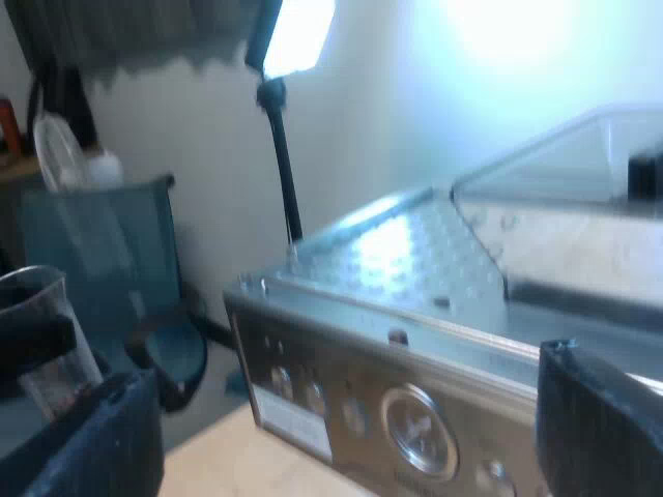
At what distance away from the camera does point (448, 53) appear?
1.259 metres

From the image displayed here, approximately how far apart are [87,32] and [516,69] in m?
2.000

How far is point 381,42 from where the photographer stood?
1382 millimetres

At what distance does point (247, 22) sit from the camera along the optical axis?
180.2cm

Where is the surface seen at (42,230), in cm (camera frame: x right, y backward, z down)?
(-73.0, -156.4, -7.3)

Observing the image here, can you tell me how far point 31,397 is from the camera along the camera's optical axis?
393mm

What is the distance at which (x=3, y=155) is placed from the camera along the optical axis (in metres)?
2.901

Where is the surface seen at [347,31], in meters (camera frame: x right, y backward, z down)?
(0.015, -1.447, -0.521)

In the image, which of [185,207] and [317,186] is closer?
[317,186]

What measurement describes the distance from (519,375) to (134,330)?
1201 mm

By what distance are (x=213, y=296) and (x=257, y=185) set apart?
2.427ft

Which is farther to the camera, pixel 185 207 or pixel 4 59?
pixel 4 59

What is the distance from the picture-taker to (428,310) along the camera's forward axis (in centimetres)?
30.8

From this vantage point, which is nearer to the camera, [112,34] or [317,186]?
[317,186]

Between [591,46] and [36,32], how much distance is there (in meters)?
2.667

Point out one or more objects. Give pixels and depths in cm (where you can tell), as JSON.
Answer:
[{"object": "black lamp stand", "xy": [280, 134], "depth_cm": 123.8}, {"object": "clear bean hopper", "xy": [580, 176]}, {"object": "blue chair", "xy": [114, 259], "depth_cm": 151.0}]

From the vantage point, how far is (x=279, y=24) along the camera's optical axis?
45.33 inches

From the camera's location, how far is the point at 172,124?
232.0 centimetres
